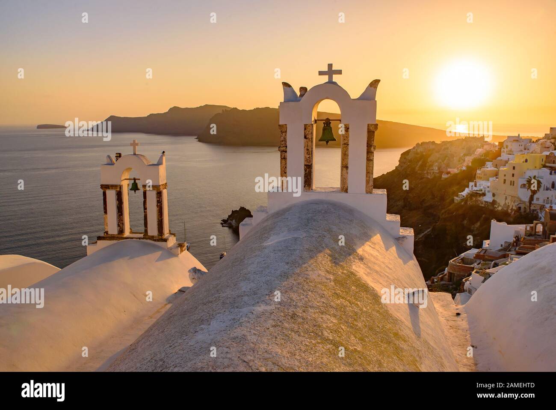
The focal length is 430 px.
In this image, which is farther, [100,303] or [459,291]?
[459,291]

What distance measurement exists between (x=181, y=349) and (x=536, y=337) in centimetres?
460

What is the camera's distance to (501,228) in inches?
1308

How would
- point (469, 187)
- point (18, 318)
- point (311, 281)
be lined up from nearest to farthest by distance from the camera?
point (311, 281) → point (18, 318) → point (469, 187)

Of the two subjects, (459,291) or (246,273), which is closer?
(246,273)

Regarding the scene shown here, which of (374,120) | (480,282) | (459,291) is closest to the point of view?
(374,120)

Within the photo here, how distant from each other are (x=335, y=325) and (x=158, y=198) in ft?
27.6

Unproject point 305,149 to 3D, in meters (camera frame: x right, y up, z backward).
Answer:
(0.52, 1.04, -8.14)

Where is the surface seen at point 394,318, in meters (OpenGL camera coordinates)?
(1.12, -1.10, -4.20)

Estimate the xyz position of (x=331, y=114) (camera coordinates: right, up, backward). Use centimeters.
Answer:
(122, 207, -994)

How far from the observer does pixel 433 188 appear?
6894 centimetres

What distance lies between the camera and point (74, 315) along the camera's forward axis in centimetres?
723

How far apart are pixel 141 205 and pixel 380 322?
5799 cm

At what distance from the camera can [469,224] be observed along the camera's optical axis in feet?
167

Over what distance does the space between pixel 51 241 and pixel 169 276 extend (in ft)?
126

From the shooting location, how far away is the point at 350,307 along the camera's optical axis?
3.79 m

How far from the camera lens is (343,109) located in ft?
25.9

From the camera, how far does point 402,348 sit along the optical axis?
365cm

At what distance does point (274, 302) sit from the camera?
135 inches

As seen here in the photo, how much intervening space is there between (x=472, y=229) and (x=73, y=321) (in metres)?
50.0

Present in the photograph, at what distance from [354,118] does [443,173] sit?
71.5 metres

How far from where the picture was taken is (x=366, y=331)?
138 inches

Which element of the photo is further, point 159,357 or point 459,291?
point 459,291
